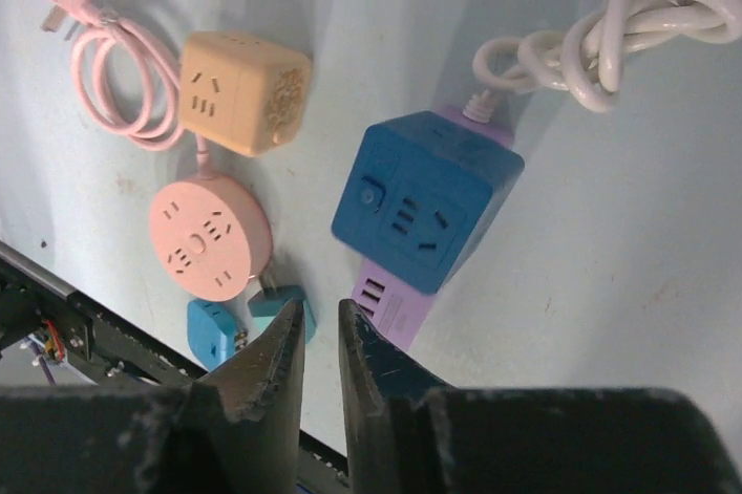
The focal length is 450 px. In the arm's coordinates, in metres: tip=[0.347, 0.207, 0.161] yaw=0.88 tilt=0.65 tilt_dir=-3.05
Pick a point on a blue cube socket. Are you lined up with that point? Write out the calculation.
Blue cube socket: pixel (433, 175)
Spot straight below the gripper: (390, 236)
Gap right in the image ≈ 0.017 m
Gap up in the image ≈ 0.030 m
Image right, in the arm's axes = (cos(yaw), sin(yaw)) = (cos(0.88), sin(0.88)) = (0.637, 0.771)
Image up, in the arm's axes = (-sin(yaw), cos(yaw)) = (-0.771, 0.637)
Move = gap right × image right + gap up × image up = 0.017 × (0.637, 0.771) + 0.030 × (-0.771, 0.637) = (-0.012, 0.032) m
Target = tip + move = (0.347, 0.207) + (-0.012, 0.032) = (0.335, 0.239) m
Distance to move = √((-0.012)² + 0.032²) = 0.034 m
Lined up (within 0.02 m)? 0.034 ≥ 0.02, so no
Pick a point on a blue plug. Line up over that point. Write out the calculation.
Blue plug: pixel (217, 335)
Spot straight below the gripper: (390, 236)
Gap right in the image ≈ -0.170 m
Gap up in the image ≈ -0.148 m
Image right, in the arm's axes = (cos(yaw), sin(yaw)) = (cos(0.88), sin(0.88)) = (0.637, 0.771)
Image up, in the arm's axes = (-sin(yaw), cos(yaw)) = (-0.771, 0.637)
Move = gap right × image right + gap up × image up = -0.170 × (0.637, 0.771) + (-0.148) × (-0.771, 0.637) = (0.006, -0.225) m
Target = tip + move = (0.347, 0.207) + (0.006, -0.225) = (0.353, -0.018) m
Distance to move = √(0.006² + (-0.225)²) = 0.225 m
Lined up to begin with (within 0.02 m)? 0.225 ≥ 0.02, so no
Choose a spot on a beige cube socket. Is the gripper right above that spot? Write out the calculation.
Beige cube socket: pixel (245, 73)
Spot straight below the gripper: (390, 236)
Gap right in the image ≈ -0.097 m
Gap up in the image ≈ 0.064 m
Image right, in the arm's axes = (cos(yaw), sin(yaw)) = (cos(0.88), sin(0.88)) = (0.637, 0.771)
Image up, in the arm's axes = (-sin(yaw), cos(yaw)) = (-0.771, 0.637)
Move = gap right × image right + gap up × image up = -0.097 × (0.637, 0.771) + 0.064 × (-0.771, 0.637) = (-0.111, -0.034) m
Target = tip + move = (0.347, 0.207) + (-0.111, -0.034) = (0.236, 0.173) m
Distance to move = √((-0.111)² + (-0.034)²) = 0.116 m
Lined up (within 0.02 m)? 0.116 ≥ 0.02, so no
